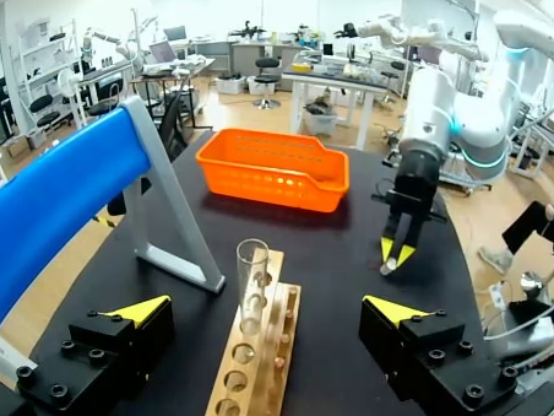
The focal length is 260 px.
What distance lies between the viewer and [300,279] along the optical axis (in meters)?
0.39

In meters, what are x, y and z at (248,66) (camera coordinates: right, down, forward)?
(-0.420, -2.154, 3.546)

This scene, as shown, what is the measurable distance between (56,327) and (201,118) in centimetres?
286.6

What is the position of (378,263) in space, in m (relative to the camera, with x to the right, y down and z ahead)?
(0.172, 0.093, 0.413)

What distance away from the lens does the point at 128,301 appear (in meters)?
0.33

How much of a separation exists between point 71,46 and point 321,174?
5035mm

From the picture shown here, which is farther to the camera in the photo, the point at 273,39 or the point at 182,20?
the point at 182,20

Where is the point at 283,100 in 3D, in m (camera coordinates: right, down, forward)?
(0.104, -1.492, 3.391)

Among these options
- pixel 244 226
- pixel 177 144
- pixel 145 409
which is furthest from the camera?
pixel 177 144

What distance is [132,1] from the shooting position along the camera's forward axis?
3.73m

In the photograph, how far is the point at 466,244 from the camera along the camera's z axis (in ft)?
4.76

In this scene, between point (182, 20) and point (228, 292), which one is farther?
point (182, 20)

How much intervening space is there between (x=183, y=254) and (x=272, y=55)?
404.6 centimetres

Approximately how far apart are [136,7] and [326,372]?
10.909 feet

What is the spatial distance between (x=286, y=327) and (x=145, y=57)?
305.0cm

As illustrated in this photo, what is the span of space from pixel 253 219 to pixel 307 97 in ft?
9.22

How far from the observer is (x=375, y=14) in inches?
138.62

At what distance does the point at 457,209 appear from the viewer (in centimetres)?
173.3

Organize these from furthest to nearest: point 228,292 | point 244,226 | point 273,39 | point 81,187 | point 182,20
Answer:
point 182,20 > point 273,39 > point 244,226 > point 228,292 > point 81,187

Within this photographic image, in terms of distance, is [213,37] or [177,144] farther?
[213,37]

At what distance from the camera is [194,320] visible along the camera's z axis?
1.053 ft

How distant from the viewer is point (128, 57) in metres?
2.01

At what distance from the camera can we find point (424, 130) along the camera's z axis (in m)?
0.37
